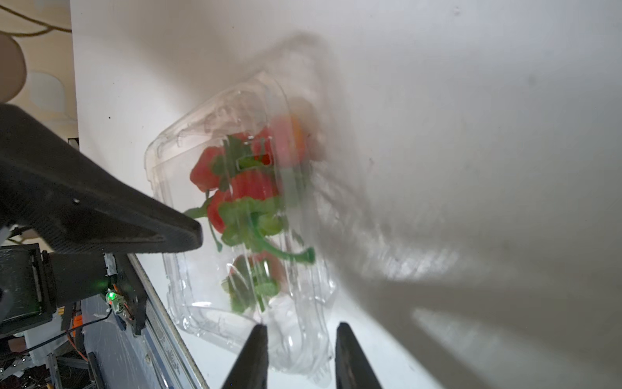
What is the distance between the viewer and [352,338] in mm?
87

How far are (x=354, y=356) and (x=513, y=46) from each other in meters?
0.087

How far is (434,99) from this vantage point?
0.080m

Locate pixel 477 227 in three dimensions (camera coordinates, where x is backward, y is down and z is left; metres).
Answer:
(-0.080, 0.009, -0.048)

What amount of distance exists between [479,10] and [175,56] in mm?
167

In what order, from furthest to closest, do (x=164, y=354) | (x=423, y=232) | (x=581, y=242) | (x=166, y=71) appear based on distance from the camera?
(x=164, y=354) → (x=166, y=71) → (x=423, y=232) → (x=581, y=242)

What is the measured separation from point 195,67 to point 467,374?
0.605 feet

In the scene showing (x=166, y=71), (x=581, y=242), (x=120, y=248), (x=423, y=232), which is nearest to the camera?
(x=581, y=242)

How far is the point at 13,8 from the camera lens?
1.271ft

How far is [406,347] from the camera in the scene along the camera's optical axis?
9.9cm

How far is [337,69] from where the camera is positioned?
0.096 metres

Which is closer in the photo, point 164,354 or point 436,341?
point 436,341

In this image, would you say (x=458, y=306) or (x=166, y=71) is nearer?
(x=458, y=306)

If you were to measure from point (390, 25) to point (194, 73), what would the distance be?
120 millimetres

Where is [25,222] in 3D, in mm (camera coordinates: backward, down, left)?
(-106, 12, 126)

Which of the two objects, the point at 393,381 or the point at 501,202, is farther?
the point at 393,381

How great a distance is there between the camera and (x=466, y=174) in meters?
0.079

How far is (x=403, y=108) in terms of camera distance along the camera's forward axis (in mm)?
85

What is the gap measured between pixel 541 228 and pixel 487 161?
0.79 inches

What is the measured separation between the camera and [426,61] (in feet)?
0.260

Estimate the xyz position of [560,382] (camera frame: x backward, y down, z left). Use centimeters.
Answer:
(-7.5, 4.6, -6.5)

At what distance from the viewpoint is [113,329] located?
40.2 centimetres

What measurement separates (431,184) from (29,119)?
0.142 meters
